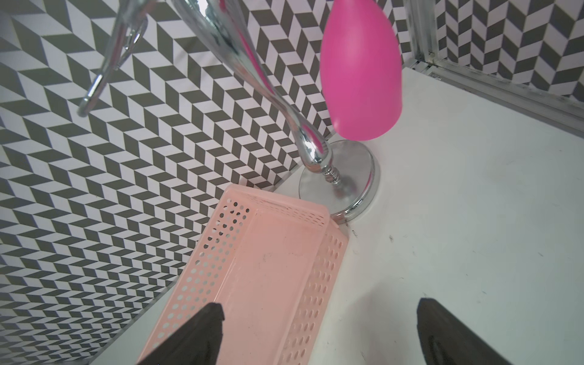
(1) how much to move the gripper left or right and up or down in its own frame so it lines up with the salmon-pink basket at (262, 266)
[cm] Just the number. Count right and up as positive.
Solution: -8.3, -18.9
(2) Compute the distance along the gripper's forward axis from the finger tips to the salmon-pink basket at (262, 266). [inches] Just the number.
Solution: 8.2
